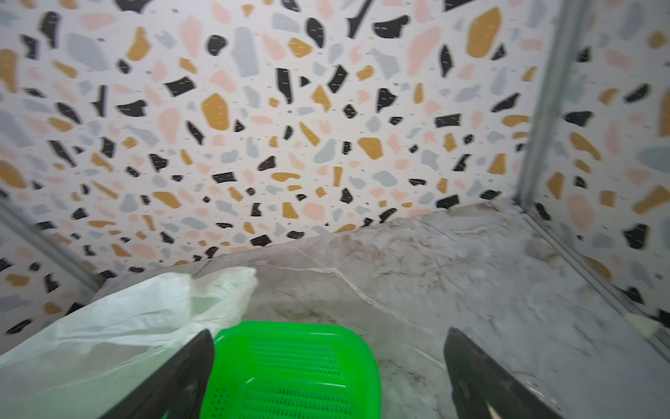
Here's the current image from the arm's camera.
the bright green perforated tray near x=297, y=362 distance from lens:
35.1 centimeters.
range offset the point at x=243, y=165 behind the point at x=161, y=382:
46.3 centimeters.
distance camera to the point at x=415, y=260:
48.4 centimeters.
depth to the point at x=521, y=162:
52.3 centimeters.
depth difference (the point at x=542, y=184 farther than the point at x=548, y=67):
10.0 centimeters.
